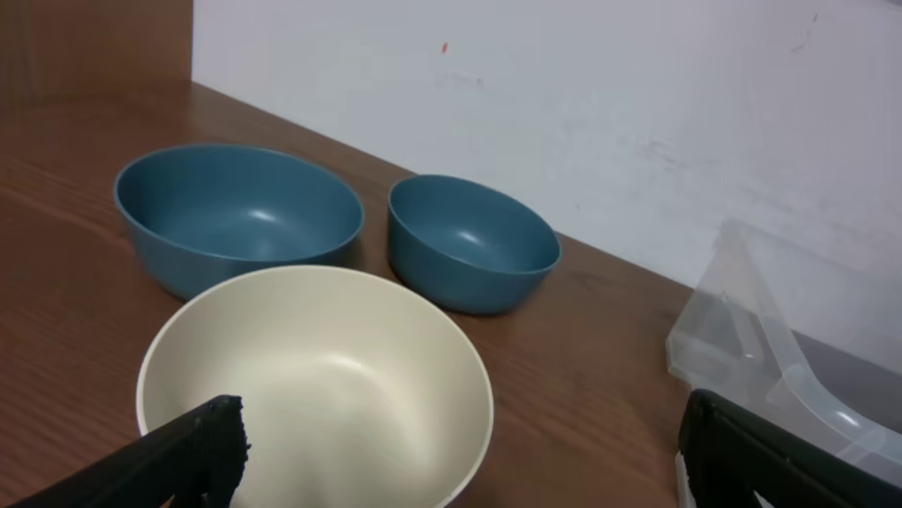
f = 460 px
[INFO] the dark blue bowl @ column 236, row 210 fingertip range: 36.9cm
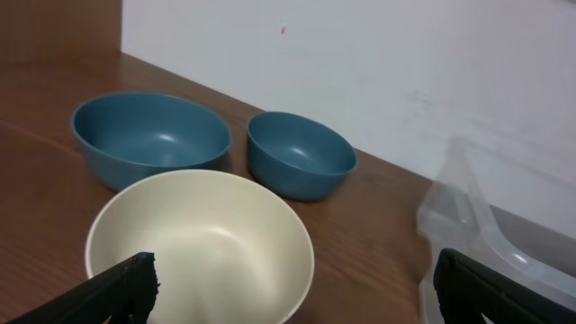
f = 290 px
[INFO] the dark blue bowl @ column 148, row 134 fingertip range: 37.8cm
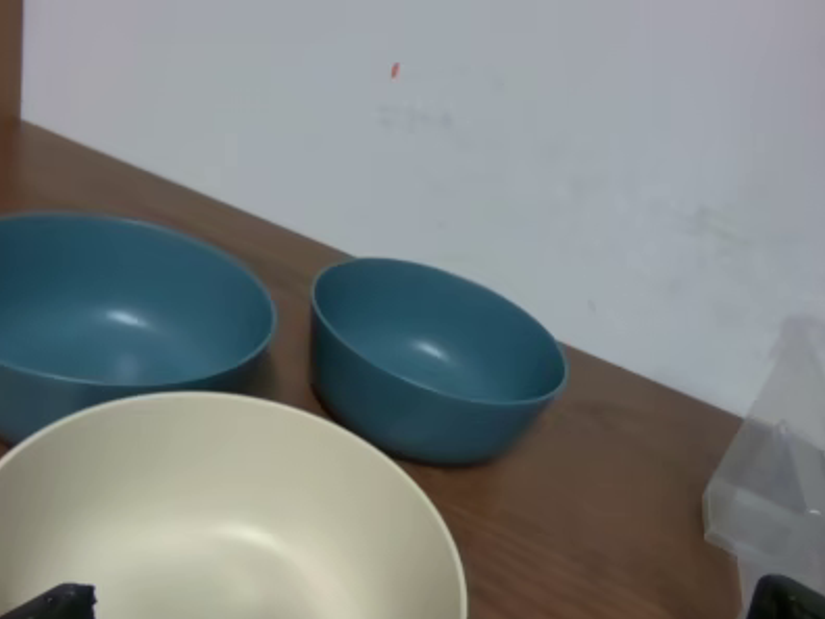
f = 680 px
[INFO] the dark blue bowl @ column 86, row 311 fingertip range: 37.8cm
